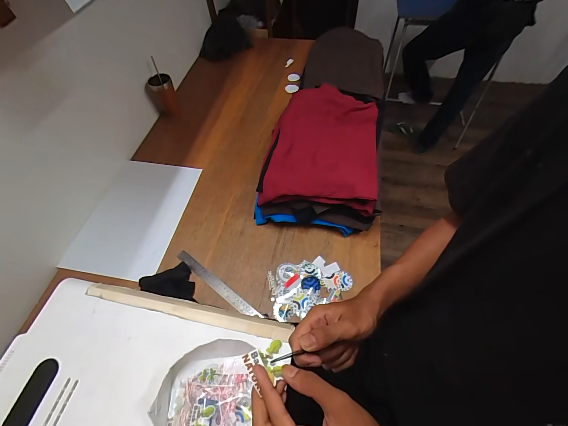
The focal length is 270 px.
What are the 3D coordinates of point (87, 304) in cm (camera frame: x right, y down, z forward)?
(-39.2, 18.2, 53.0)

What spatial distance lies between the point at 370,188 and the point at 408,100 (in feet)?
6.318

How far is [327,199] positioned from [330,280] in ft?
0.716

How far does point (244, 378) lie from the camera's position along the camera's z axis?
18.19 inches

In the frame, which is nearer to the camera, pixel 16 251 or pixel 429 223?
pixel 16 251

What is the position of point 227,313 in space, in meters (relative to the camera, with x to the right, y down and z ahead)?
(-0.114, 0.200, 0.531)

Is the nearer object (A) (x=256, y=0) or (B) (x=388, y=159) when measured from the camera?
(A) (x=256, y=0)

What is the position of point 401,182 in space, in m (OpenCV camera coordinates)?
(0.841, -0.217, 1.910)

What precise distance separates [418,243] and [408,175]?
170.0 cm

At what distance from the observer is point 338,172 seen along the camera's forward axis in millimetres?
772

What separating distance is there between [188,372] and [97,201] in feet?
2.359

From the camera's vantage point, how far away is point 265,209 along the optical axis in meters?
0.762

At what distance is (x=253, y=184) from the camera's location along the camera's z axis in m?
0.891

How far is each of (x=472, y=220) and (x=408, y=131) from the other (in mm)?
2135

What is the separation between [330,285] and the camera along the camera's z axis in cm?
71.5

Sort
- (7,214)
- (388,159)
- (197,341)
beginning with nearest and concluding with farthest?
(197,341), (7,214), (388,159)

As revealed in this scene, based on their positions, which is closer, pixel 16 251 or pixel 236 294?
pixel 236 294

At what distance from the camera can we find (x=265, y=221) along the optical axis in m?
0.808

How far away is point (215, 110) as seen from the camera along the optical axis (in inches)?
46.26

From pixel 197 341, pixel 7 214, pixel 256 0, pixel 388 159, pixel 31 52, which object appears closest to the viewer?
pixel 197 341

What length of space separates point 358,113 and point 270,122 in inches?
14.65

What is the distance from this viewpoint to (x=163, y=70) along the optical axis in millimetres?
1726

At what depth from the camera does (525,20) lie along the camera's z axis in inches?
52.48
